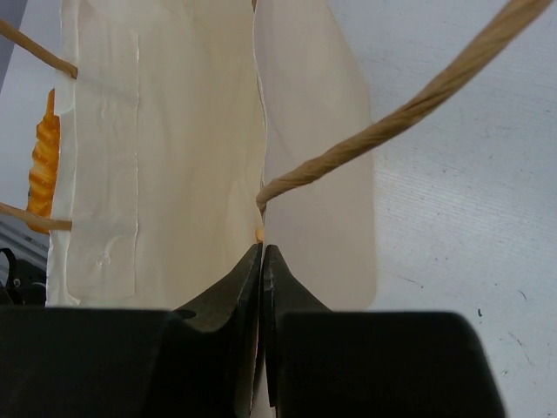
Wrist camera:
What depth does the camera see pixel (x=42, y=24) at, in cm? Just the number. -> 58.2
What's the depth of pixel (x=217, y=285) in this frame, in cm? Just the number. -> 9.7
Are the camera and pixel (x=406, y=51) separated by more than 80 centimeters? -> No.
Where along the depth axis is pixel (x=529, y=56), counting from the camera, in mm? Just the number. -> 355
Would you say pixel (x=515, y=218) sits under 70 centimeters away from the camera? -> Yes.
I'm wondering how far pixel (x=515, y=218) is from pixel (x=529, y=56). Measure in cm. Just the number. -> 17.1
